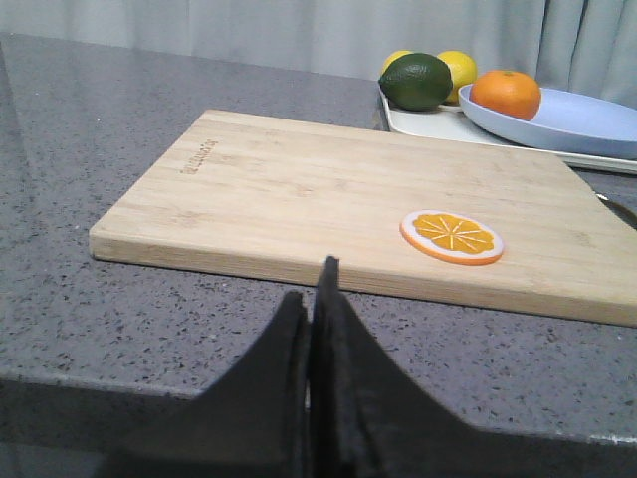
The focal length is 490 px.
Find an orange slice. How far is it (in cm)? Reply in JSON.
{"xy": [453, 236], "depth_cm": 28.1}
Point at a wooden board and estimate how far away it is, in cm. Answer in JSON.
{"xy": [338, 199], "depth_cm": 31.8}
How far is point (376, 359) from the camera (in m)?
0.087
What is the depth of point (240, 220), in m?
0.278
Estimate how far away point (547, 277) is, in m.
0.261
